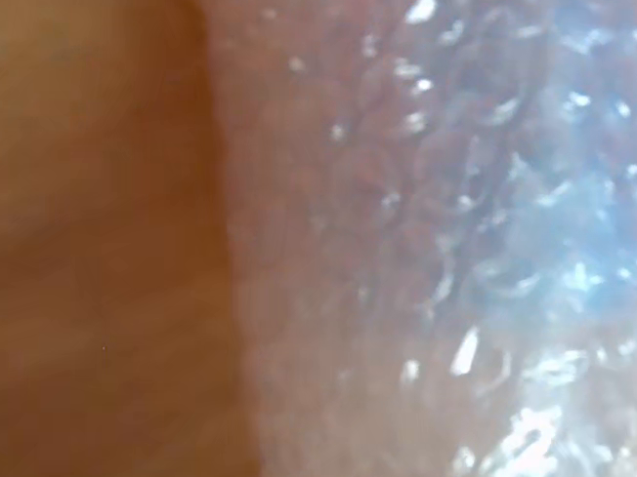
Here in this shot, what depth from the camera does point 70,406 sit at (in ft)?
0.349

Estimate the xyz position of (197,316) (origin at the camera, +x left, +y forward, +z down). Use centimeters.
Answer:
(1.9, 11.7, 1.3)

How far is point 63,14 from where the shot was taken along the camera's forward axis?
0.113 meters

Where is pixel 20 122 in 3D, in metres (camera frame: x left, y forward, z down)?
(0.043, 0.108, -0.016)

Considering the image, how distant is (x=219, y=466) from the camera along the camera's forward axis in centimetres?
11.5

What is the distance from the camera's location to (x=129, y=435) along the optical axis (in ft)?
0.359

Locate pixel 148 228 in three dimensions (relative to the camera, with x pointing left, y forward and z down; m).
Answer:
(0.027, 0.115, -0.001)

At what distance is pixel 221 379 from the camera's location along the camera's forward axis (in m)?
0.117

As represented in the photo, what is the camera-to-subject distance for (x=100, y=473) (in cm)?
10.7

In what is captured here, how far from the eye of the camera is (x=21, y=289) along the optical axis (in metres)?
0.105

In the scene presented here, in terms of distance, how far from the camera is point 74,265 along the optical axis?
10.9 centimetres

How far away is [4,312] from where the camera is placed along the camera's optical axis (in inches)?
4.10
